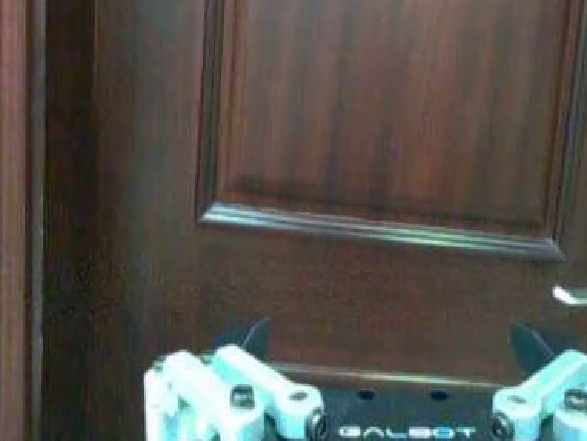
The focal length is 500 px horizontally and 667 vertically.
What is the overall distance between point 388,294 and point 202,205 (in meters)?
0.211

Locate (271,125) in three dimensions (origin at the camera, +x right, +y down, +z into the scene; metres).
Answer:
(-0.022, -0.075, 0.530)

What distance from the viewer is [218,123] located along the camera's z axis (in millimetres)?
536

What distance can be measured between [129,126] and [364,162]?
0.243m

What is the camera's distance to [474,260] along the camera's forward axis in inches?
20.52

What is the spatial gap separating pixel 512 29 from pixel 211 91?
318 millimetres

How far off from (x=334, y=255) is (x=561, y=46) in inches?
11.55

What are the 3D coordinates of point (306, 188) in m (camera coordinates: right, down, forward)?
(0.015, -0.026, 0.534)

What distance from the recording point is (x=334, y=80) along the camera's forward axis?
0.515 meters

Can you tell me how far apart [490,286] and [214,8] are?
14.32 inches

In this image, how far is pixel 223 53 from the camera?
1.715ft

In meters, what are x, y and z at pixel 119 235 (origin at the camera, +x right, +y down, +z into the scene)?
(-0.180, 0.010, 0.562)

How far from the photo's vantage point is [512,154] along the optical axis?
20.00 inches

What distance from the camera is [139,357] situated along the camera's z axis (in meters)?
0.587

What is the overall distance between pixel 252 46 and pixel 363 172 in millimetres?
150

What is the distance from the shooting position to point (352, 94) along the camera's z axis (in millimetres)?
515

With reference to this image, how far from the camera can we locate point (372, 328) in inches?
21.60

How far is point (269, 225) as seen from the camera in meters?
0.543
